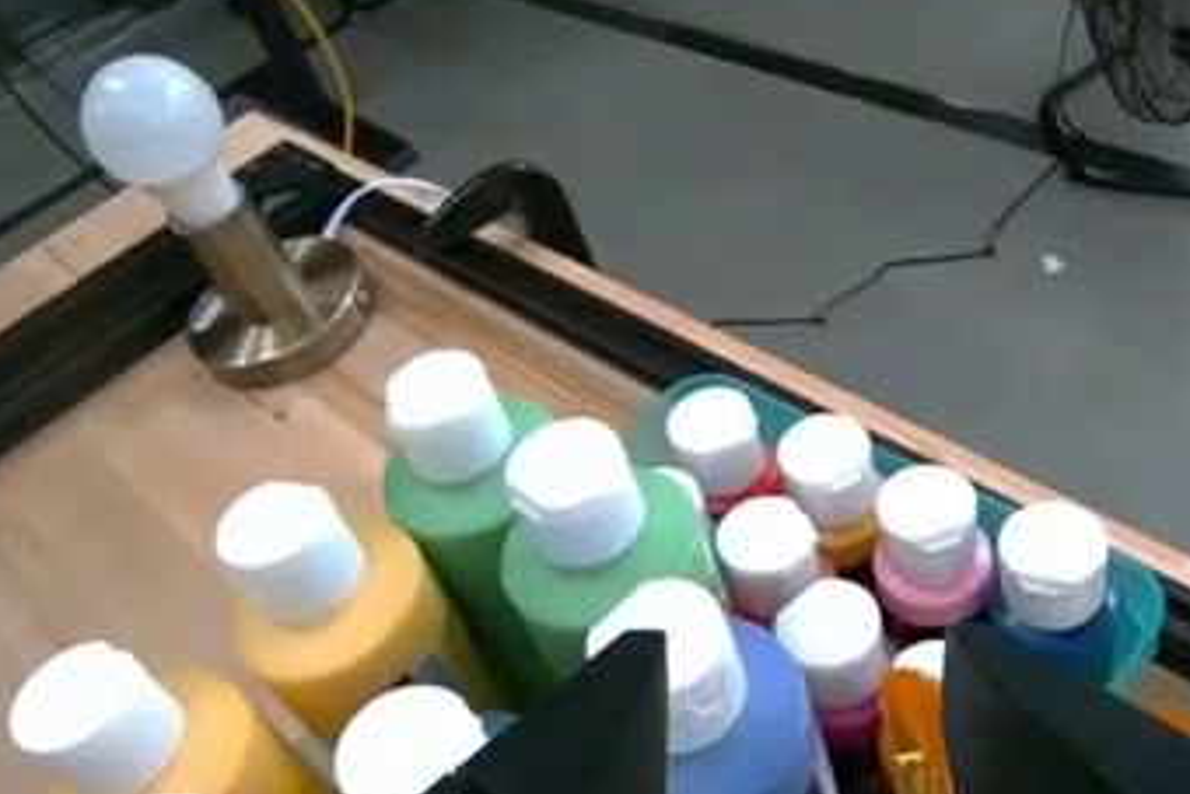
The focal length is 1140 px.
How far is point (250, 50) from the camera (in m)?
2.870
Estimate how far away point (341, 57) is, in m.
2.702
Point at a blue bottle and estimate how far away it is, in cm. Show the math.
Position in the image: (1055, 606)
Edges: (996, 587), (1115, 594)
Apparent span = √((1115 - 996)² + (594 - 587)²) = 119 px
Actual span ≈ 3.1 cm
Distance from the camera = focal length · actual span / apparent span = 1140 · 3.1 / 119 = 29.7 cm
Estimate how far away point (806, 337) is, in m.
1.743
